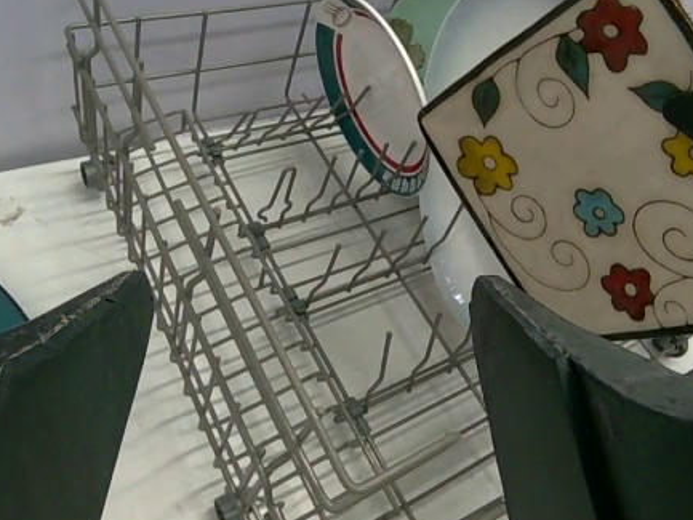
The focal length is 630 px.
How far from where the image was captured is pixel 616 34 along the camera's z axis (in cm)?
33.0

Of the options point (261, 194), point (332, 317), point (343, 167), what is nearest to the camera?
point (332, 317)

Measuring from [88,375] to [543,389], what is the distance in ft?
0.256

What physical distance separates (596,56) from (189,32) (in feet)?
1.205

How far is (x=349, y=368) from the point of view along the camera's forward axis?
1.821 feet

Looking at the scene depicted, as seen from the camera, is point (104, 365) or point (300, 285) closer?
point (104, 365)

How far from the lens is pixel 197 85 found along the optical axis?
605 mm

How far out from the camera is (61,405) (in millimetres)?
103

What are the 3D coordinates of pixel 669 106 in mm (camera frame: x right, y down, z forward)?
(170, -81, 328)

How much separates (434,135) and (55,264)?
0.346m

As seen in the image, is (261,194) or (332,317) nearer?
(332,317)

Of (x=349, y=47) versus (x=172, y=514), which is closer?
(x=172, y=514)

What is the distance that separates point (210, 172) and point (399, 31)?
0.809 feet

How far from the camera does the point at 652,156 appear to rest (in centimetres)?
35.8

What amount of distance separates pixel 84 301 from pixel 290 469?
0.395m

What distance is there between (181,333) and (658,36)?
36.7 centimetres

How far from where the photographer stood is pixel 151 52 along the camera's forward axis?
0.555 m

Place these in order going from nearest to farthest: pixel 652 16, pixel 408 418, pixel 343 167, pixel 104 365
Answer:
pixel 104 365 → pixel 652 16 → pixel 408 418 → pixel 343 167

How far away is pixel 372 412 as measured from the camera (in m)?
0.536

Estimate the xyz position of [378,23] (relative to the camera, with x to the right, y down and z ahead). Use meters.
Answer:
(0.026, -0.192, 0.498)

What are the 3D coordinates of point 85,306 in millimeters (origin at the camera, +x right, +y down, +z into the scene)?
(-48, 9, 116)

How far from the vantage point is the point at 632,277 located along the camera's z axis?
413 millimetres

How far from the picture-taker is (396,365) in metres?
0.570
